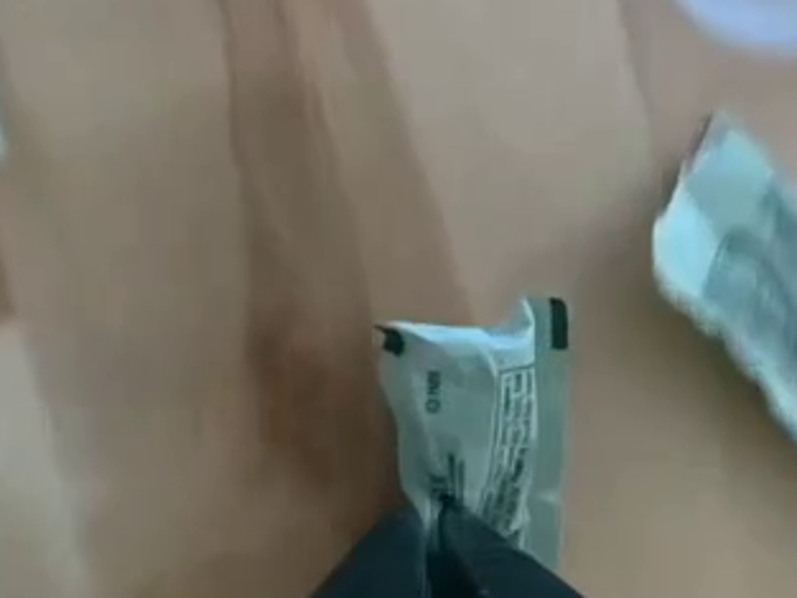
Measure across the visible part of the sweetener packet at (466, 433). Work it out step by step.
Actual span ~ 2.2 cm
Edges: (398, 433), (564, 433)
Apparent span = 564 - 398 = 166 px
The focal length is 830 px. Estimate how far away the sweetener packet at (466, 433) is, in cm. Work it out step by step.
Depth = focal length * actual span / apparent span = 830 * 2.2 / 166 = 11.0 cm
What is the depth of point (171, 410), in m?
0.11
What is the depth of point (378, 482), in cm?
11.0
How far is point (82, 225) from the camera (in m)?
0.10
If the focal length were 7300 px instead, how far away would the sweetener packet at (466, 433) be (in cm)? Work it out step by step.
Depth = focal length * actual span / apparent span = 7300 * 2.2 / 166 = 96.7 cm
